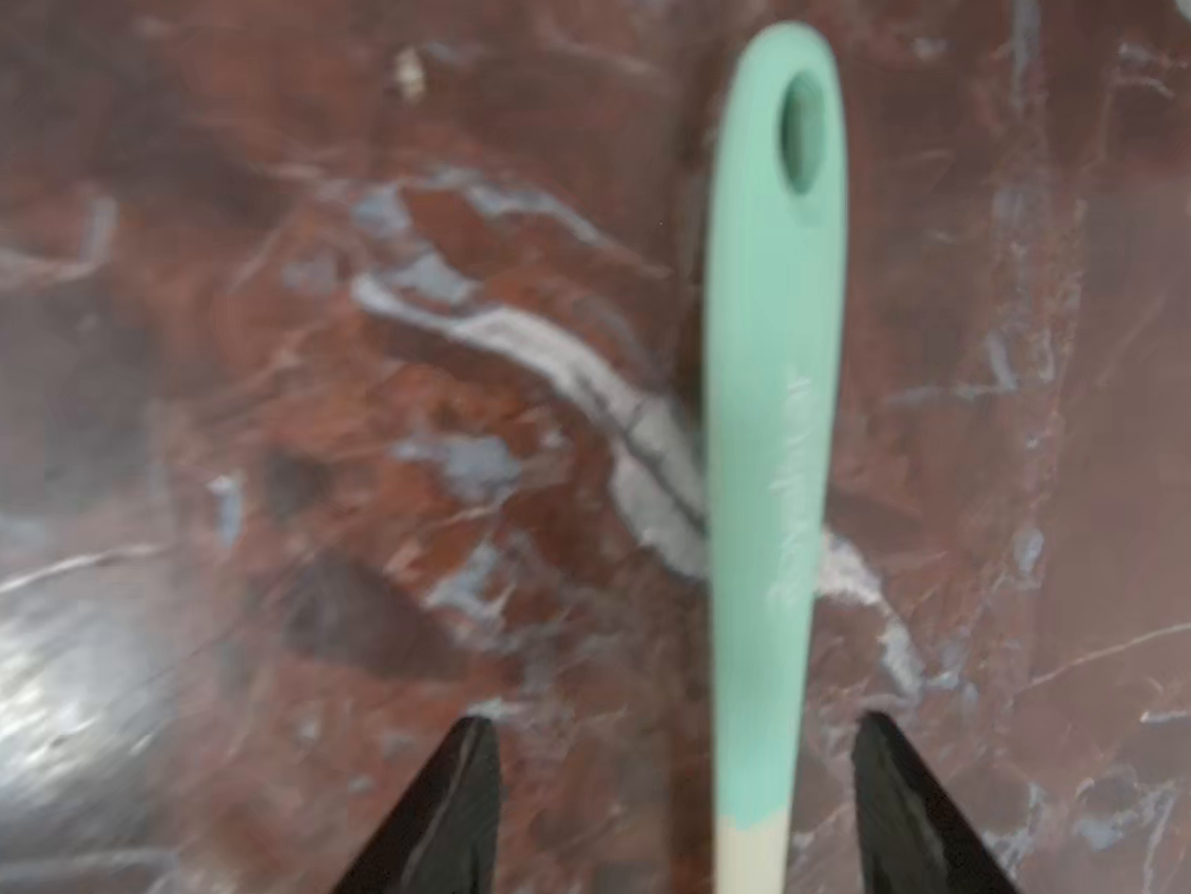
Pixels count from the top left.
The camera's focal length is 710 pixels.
### I'd like the real length of the teal handle at (781, 163), please.
About 117mm.

### What's the range from the camera to the teal handle at (781, 163)?
About 94mm.

